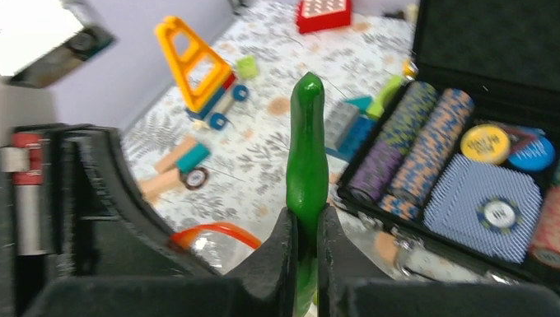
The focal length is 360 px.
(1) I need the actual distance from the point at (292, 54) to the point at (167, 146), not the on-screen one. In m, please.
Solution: Approx. 0.267m
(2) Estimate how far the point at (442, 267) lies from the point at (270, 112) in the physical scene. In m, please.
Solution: Approx. 0.341m
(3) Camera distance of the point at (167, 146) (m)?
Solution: Approx. 0.607m
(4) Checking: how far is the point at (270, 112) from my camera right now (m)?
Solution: Approx. 0.572m
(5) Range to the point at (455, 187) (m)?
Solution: Approx. 0.367m
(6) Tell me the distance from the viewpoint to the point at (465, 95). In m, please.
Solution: Approx. 0.410m
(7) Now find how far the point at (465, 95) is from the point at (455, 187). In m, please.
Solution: Approx. 0.119m
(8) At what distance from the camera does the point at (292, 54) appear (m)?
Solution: Approx. 0.637m
